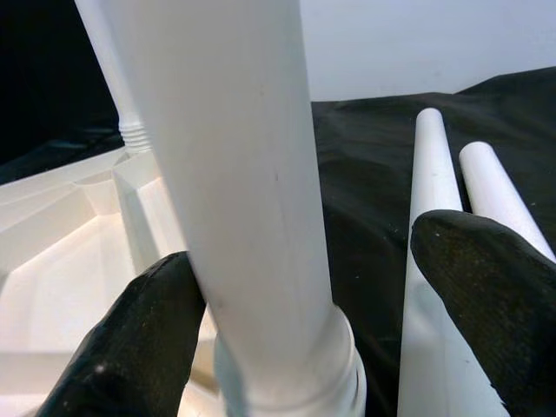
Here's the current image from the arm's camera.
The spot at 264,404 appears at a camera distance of 9.4 cm.
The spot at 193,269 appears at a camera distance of 8.5 cm.
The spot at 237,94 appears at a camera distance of 6.1 cm.
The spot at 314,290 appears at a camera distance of 8.8 cm.
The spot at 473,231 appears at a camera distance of 7.8 cm.
